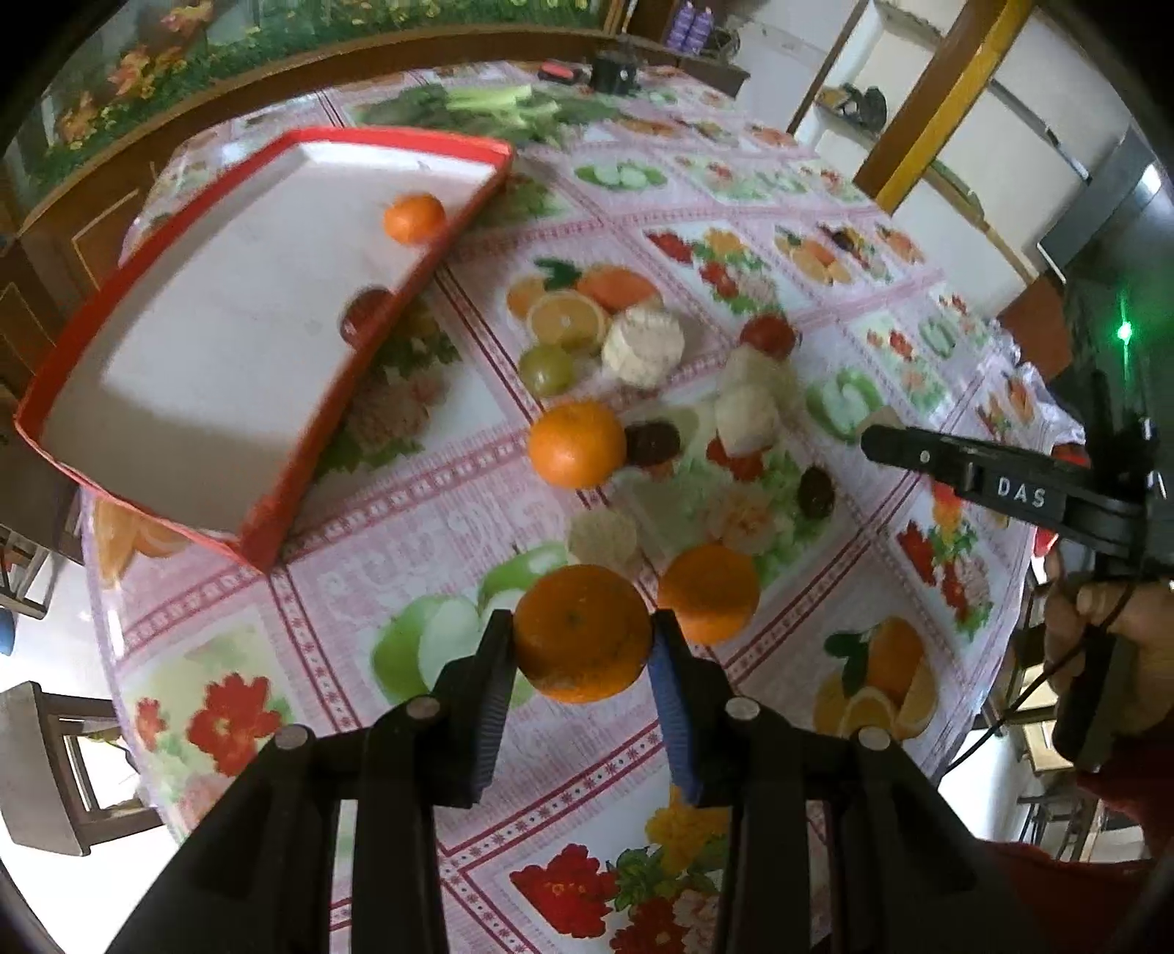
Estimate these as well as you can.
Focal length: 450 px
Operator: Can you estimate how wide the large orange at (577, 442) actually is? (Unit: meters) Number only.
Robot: 0.034
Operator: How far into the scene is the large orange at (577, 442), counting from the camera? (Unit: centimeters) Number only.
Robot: 15.2
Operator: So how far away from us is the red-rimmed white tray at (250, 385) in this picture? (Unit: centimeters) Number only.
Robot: 15.1
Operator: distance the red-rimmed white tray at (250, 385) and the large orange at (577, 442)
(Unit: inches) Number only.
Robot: 5.7
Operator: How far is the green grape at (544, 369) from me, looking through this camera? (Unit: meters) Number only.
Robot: 0.176
